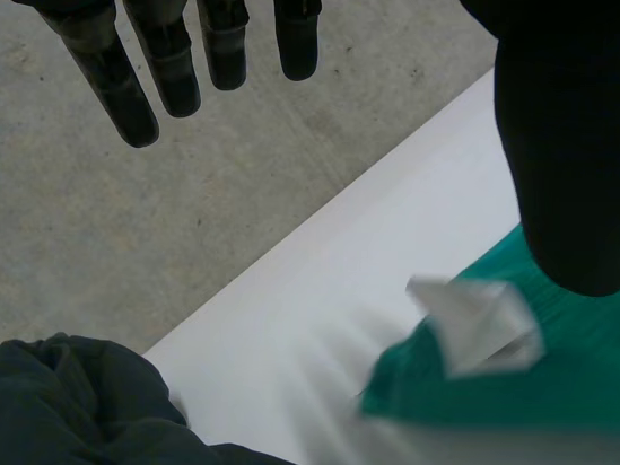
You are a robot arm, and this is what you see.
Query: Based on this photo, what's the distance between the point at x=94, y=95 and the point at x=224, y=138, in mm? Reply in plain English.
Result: As the crow flies, the point at x=94, y=95 to the point at x=224, y=138 is 180mm.
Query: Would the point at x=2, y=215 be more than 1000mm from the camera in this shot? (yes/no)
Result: no
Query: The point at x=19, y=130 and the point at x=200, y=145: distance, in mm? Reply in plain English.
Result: Going straight from the point at x=19, y=130 to the point at x=200, y=145 covers 232mm.
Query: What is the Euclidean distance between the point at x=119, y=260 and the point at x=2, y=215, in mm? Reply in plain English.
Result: From the point at x=119, y=260 to the point at x=2, y=215 it is 157mm.
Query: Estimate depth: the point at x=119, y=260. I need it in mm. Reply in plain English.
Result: The z-distance from the camera to the point at x=119, y=260 is 630mm.
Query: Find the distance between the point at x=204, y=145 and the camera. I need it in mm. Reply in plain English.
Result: Along the camera's viewing axis, the point at x=204, y=145 is 644mm out.
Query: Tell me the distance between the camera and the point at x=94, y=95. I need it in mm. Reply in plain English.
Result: The point at x=94, y=95 sits 593mm from the camera.
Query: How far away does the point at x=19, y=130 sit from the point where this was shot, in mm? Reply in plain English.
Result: The estimated depth of the point at x=19, y=130 from the camera is 576mm.
